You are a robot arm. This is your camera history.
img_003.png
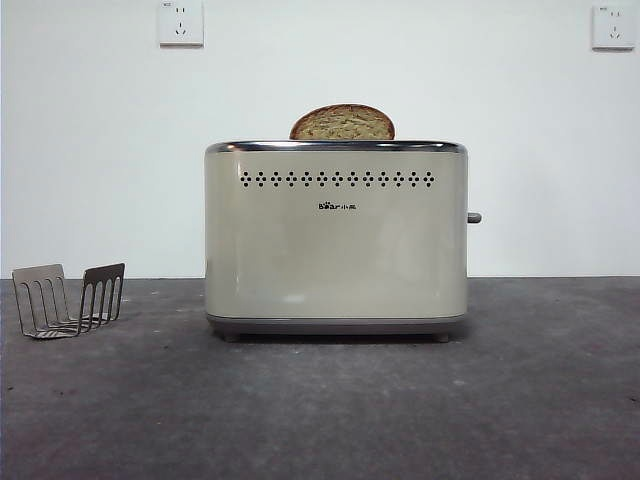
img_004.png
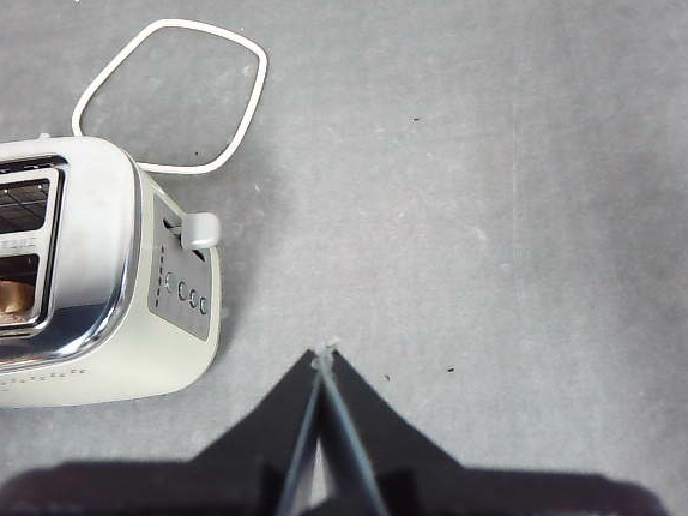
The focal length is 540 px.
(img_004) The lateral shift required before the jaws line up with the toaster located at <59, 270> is 16 cm to the left.
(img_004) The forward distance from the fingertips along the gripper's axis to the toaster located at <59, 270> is 19 cm.
